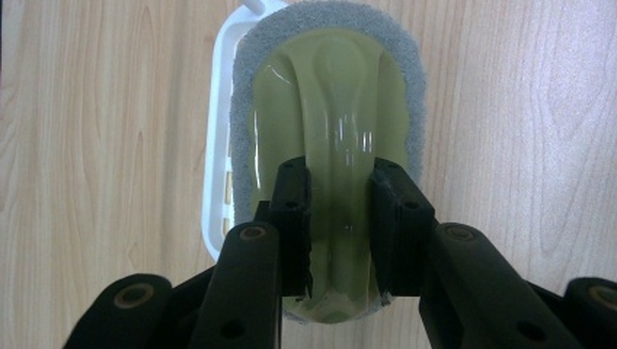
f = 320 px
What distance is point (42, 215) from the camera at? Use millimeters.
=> ~300 mm
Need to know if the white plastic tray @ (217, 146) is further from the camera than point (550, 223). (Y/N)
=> Y
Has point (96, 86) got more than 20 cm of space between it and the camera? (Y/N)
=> Y
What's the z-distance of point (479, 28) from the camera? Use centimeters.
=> ~16.9 cm
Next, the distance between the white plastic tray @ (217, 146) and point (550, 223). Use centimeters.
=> ~19.5 cm
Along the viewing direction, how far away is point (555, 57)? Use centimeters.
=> ~15.8 cm
